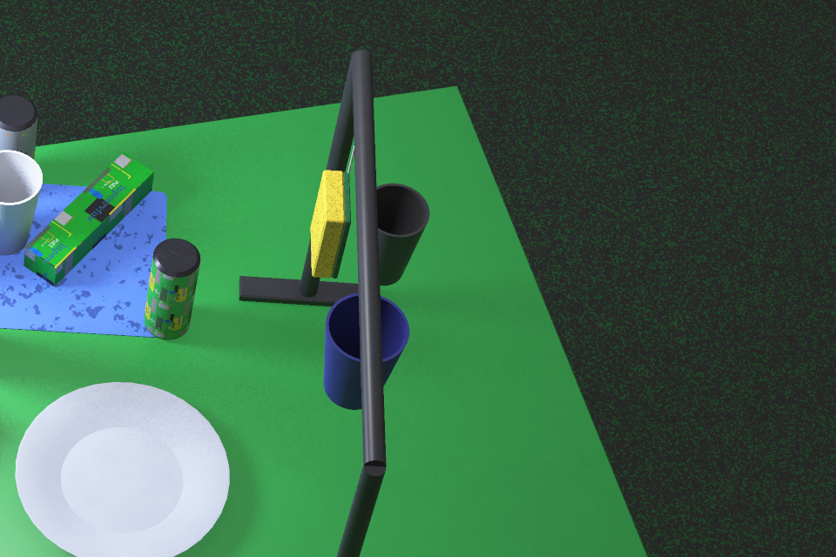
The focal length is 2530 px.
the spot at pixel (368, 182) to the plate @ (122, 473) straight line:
0.50 m
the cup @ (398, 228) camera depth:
2.61 m
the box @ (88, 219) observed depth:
2.94 m
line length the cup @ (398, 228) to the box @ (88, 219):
0.49 m
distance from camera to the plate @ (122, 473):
2.79 m
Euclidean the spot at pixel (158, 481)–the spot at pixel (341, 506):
0.21 m
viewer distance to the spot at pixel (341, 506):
2.82 m
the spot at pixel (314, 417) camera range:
2.88 m
